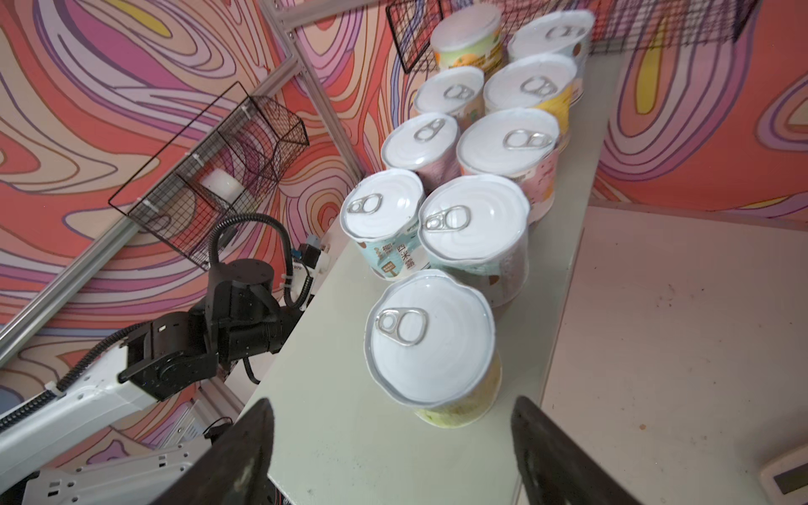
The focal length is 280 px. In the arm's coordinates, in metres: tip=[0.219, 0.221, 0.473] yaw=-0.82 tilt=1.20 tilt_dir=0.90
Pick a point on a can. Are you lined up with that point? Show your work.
Can: at (430, 335)
Going straight down, the gripper lands at: (450, 456)
Offset right in the image ~ 0.008 m (measured parallel to the ground, though from here the point appears left of the landing spot)
Offset up in the image ~ 0.048 m
Image right, in the arm's axes = (cos(yaw), sin(yaw)) = (cos(-0.82), sin(-0.82)) = (0.682, -0.731)
Image up, in the arm's axes = (-sin(yaw), cos(yaw)) = (0.731, 0.682)
Move = offset right * image right + offset up * image up = 0.008 * (0.682, -0.731) + 0.048 * (0.731, 0.682) = (0.041, 0.027) m
Target = tip + move = (0.219, 0.221) + (0.041, 0.027) = (0.260, 0.248) m
Distance to move = sqrt(0.041**2 + 0.027**2) = 0.049 m
Lined up (within 0.02 m)? 0.049 >= 0.02, so no
